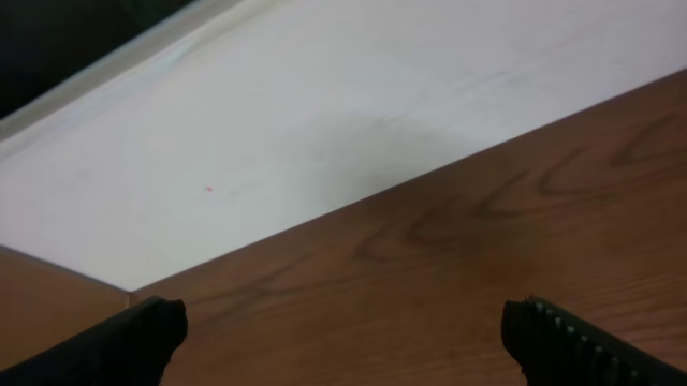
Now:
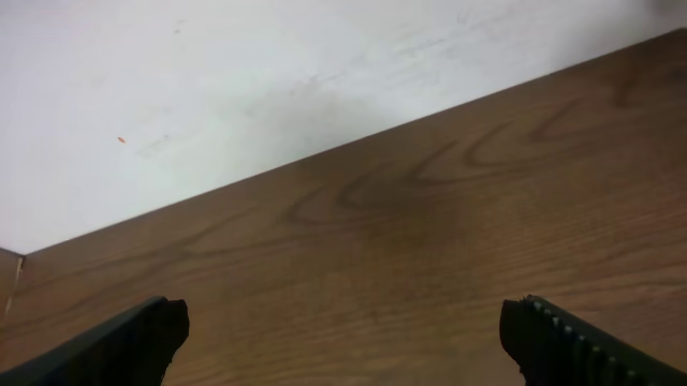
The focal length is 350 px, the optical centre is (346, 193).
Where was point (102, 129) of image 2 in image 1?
[195, 180]
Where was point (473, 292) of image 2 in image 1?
hidden
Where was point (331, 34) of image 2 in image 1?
[392, 80]
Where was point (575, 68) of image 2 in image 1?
[661, 82]
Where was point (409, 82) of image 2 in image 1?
[472, 115]
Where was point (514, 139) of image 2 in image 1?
[594, 164]
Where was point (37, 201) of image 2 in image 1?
[142, 244]
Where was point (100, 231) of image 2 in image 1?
[190, 269]
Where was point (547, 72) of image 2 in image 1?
[626, 90]
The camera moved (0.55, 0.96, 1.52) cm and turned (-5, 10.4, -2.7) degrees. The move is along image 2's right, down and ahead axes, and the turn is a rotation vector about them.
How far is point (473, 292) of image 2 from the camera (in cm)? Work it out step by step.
Match in image 1: hidden, so can't triangulate
Estimated depth ≈ 43.8 cm
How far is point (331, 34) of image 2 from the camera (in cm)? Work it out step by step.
Match in image 1: (392, 80)
Lens distortion: small
With the camera's turn undone = (392, 80) rotated by (5, -10.4, 2.7) degrees = (335, 47)
Disparity in y = 47 - 34 = 13 px
Pixels from centre = 47 - 193 = -146 px
Depth = (focal length * move down - pixels from centre * move ahead) / disparity = (350 * 0.96 - (-146) * 1.52) / 13 = (336 - (-221.92)) / 13 = 557.92 / 13 = 42.9 cm
